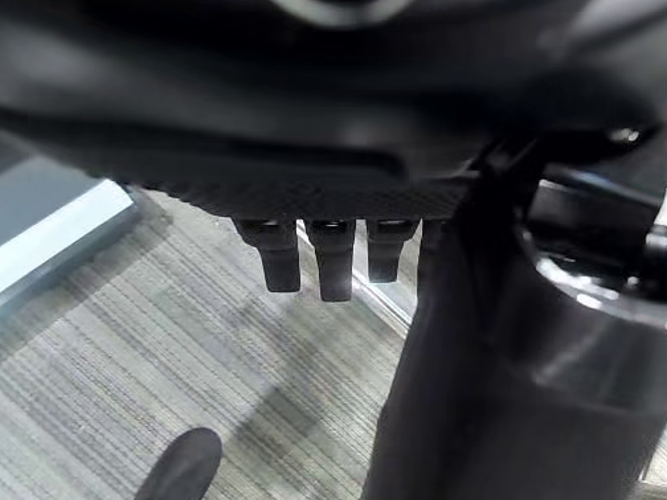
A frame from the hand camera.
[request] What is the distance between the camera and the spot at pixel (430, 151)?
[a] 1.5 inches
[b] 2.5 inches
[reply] [b] 2.5 inches
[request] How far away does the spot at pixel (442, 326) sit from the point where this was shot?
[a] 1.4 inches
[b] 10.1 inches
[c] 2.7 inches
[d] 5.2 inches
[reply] [c] 2.7 inches
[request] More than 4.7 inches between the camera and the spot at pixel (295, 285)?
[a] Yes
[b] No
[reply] [a] Yes
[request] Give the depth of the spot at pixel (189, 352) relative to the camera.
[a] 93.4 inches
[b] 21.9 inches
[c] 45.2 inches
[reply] [b] 21.9 inches
